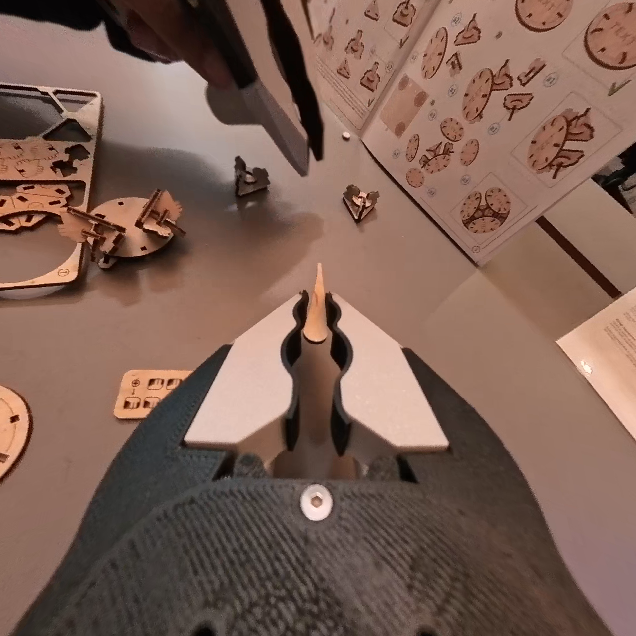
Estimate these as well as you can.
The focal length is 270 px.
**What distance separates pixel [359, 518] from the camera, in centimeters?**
Roughly 4.8 cm.

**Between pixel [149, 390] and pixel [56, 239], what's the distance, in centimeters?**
Roughly 11.9 cm.

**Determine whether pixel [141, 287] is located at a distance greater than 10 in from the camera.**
No.

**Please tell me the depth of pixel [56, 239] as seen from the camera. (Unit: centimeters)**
Roughly 16.9 cm.

